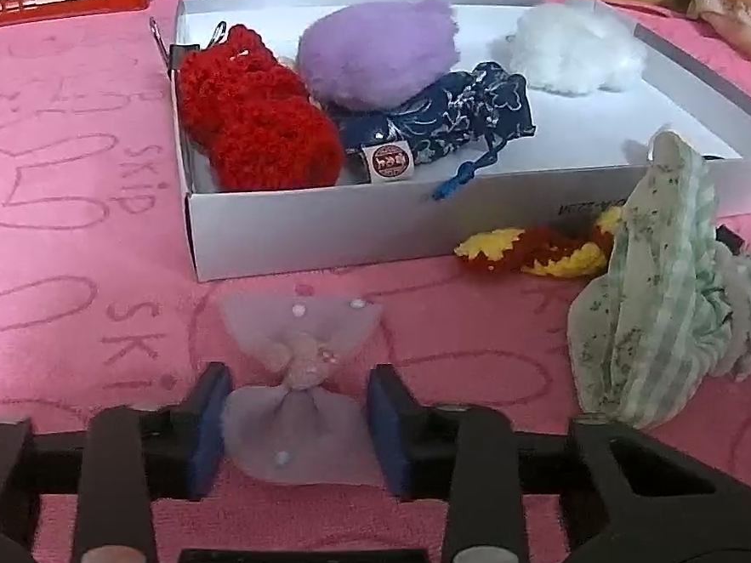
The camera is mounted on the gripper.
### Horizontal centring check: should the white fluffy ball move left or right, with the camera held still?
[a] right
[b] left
b

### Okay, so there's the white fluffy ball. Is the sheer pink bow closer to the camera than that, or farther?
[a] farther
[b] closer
b

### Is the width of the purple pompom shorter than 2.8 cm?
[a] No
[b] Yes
a

